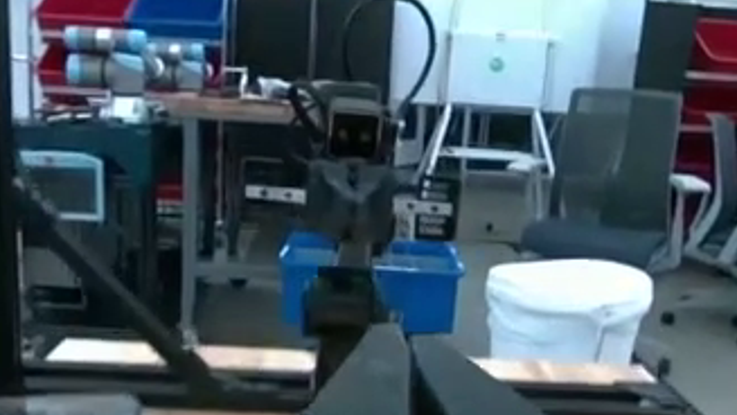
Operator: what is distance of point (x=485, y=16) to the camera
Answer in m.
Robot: 4.987 m or so.
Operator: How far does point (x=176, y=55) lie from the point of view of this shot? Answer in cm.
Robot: It's roughly 322.9 cm from the lens.
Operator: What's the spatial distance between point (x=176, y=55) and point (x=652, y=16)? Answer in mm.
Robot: Just about 2893 mm.
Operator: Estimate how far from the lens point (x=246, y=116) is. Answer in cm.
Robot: It's 243.4 cm away.
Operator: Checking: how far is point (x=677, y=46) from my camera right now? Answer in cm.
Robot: Roughly 441.7 cm from the viewpoint.
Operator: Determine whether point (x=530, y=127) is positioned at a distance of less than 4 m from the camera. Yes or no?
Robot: No.
